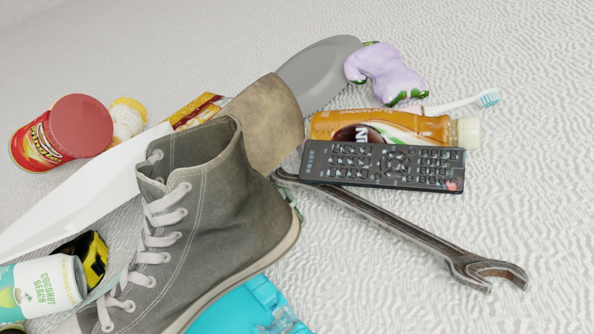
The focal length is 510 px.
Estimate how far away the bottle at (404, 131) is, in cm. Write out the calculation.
Endpoints: (309, 120), (481, 132)
Physical span ~ 17.4 cm
Span in the image = sqrt((481 - 309)**2 + (132 - 120)**2) = 172 px
Depth = focal length * physical span / span in the image = 510 * 17.4 / 172 = 51.6 cm
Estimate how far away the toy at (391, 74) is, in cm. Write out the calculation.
Endpoints: (369, 42), (420, 98)
Physical span ~ 9.2 cm
Span in the image = sqrt((420 - 369)**2 + (98 - 42)**2) = 76 px
Depth = focal length * physical span / span in the image = 510 * 9.2 / 76 = 61.7 cm
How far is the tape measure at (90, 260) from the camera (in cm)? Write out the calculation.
Endpoints: (57, 247), (97, 285)
Physical span ~ 5.9 cm
Span in the image = sqrt((97 - 57)**2 + (285 - 247)**2) = 55 px
Depth = focal length * physical span / span in the image = 510 * 5.9 / 55 = 54.7 cm
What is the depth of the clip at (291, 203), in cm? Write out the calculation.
Endpoints: (272, 182), (304, 226)
Physical span ~ 5.5 cm
Span in the image = sqrt((304 - 272)**2 + (226 - 182)**2) = 54 px
Depth = focal length * physical span / span in the image = 510 * 5.5 / 54 = 51.9 cm
